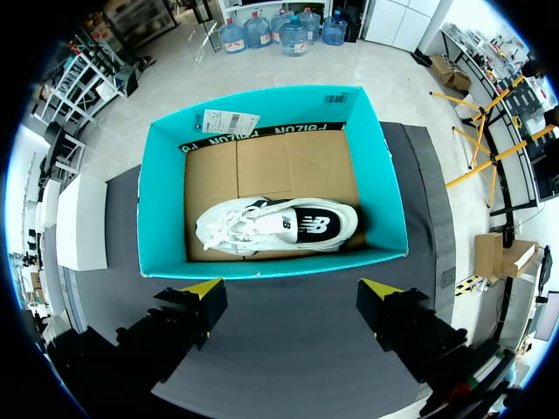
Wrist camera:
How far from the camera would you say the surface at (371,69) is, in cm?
136.8 cm
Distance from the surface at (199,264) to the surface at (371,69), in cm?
221.5 cm
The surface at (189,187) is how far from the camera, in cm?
37.9 cm
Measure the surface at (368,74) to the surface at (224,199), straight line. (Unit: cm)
194.4 cm
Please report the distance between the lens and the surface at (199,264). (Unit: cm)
31.4 cm
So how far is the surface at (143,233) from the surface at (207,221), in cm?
12.3 cm
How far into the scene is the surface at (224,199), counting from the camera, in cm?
37.7 cm
